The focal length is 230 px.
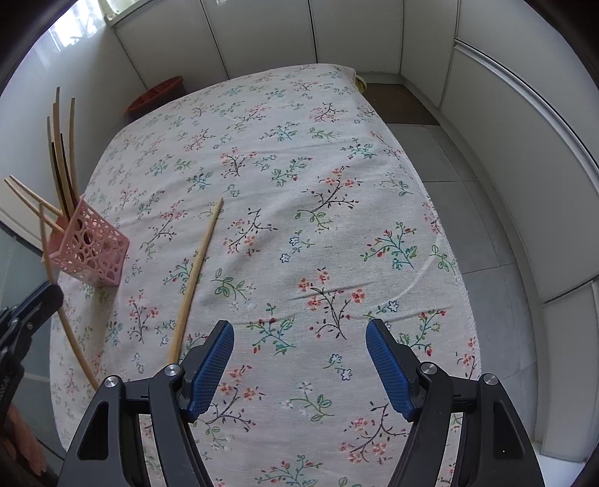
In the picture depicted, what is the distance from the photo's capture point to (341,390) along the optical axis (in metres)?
0.15

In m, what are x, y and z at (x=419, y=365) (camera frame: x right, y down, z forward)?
(0.045, 0.039, 0.074)

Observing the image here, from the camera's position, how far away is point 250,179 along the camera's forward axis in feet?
0.81

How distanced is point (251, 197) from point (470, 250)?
568 millimetres

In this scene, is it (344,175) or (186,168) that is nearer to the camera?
(344,175)

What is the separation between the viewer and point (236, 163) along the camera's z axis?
0.26 metres

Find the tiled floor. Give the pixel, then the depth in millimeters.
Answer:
(487, 231), 505 millimeters

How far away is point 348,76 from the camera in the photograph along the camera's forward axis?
375 millimetres

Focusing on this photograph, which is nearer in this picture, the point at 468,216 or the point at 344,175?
the point at 344,175

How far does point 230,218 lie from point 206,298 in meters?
0.09

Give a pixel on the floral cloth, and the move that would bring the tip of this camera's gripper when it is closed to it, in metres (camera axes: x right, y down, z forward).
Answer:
(337,209), offset (0.034, -0.087, 0.085)

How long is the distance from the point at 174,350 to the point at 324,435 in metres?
0.15

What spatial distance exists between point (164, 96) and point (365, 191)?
0.84 meters

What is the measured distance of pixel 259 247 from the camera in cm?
21.0

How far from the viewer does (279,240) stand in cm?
21.1

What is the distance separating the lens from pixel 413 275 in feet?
0.58

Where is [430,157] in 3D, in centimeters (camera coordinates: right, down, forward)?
(43.5, -35.5, 62.6)

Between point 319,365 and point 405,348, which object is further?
point 319,365

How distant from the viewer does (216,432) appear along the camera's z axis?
0.15 m
